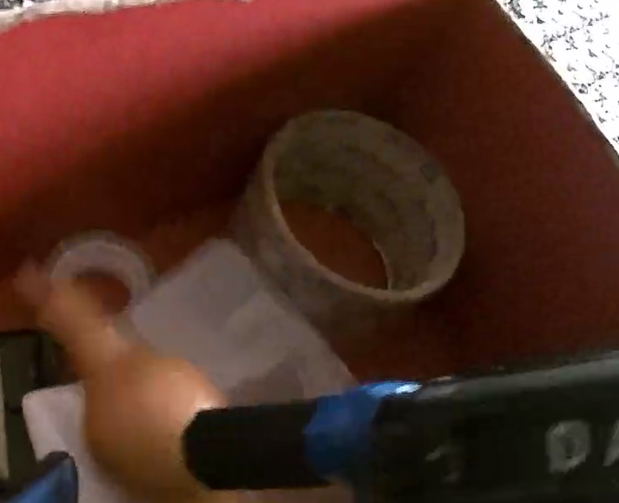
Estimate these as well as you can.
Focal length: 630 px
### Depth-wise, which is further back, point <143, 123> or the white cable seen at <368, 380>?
I'd need a view that shows the white cable, and this one doesn't.

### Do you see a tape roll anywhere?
yes

